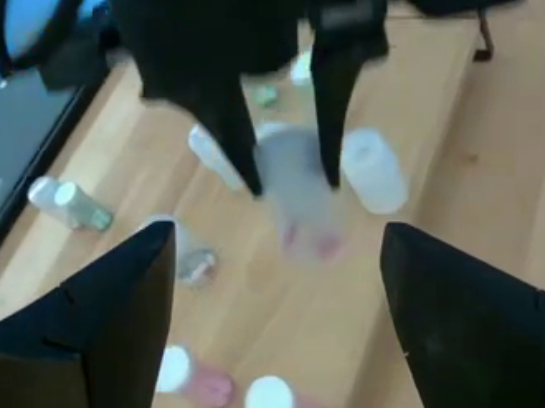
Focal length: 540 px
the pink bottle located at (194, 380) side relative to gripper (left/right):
left
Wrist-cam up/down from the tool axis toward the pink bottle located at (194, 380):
down
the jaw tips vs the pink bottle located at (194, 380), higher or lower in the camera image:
higher
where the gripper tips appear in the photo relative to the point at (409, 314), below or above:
above
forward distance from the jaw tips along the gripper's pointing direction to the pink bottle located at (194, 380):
15.2 cm
